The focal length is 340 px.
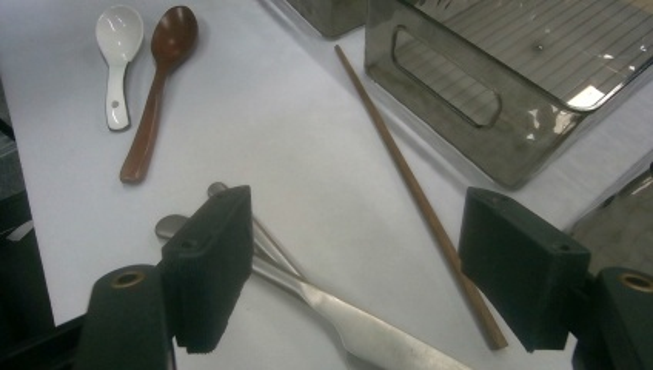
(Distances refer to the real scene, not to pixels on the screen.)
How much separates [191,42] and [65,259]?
0.20 metres

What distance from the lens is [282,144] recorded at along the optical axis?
9.57 inches

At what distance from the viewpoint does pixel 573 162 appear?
0.722 feet

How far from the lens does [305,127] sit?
0.25 m

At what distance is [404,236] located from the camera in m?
0.20

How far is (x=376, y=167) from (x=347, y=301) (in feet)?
0.30

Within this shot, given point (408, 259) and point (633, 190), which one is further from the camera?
point (408, 259)

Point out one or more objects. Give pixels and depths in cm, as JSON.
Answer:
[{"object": "white tabletop", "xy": [293, 139], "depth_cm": 24.5}, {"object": "dark red-brown wooden spoon", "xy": [157, 85], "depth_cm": 27.1}, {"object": "white ceramic spoon", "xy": [117, 54], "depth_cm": 29.6}]

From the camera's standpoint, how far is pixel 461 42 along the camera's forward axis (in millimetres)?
174

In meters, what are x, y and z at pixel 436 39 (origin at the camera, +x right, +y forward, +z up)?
(0.062, 0.187, 0.083)

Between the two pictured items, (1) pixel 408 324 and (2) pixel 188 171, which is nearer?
(1) pixel 408 324

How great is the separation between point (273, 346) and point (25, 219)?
350 millimetres

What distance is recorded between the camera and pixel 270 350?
0.18 metres

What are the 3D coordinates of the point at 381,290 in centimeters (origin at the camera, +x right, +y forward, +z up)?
(3.1, 18.8, -5.8)

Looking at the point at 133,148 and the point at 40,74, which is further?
the point at 40,74

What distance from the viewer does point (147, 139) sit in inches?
9.63

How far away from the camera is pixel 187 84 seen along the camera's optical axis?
0.916 feet

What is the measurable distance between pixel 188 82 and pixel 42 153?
0.12 metres
